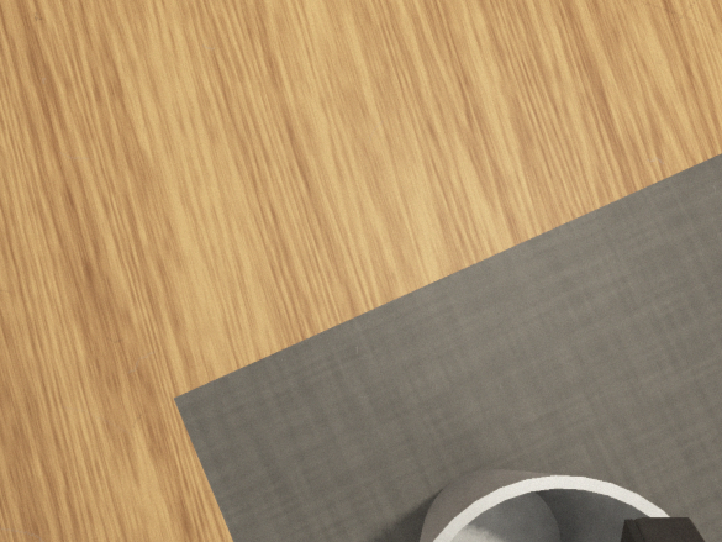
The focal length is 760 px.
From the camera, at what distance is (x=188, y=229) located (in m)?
0.30

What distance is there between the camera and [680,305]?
296mm

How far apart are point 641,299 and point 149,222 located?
196mm

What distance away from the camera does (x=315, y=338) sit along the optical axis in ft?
0.97

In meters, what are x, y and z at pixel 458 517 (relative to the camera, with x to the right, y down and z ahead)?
(0.023, 0.059, 0.181)

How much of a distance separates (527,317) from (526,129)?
0.250ft

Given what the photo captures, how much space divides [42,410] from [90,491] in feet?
0.12

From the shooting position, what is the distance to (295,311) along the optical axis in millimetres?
298

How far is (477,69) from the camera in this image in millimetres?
310

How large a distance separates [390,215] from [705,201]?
126mm

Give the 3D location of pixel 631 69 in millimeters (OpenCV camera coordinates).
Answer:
(110, -82, 309)

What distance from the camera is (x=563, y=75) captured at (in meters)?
0.31

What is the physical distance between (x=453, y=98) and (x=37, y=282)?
179mm

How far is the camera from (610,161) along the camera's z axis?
0.30 m

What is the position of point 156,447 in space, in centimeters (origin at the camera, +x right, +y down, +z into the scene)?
(-7.8, 6.7, 29.3)

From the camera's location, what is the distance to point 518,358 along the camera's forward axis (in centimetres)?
29.4

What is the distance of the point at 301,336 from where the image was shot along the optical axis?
0.30 meters

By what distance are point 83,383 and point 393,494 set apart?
0.13m
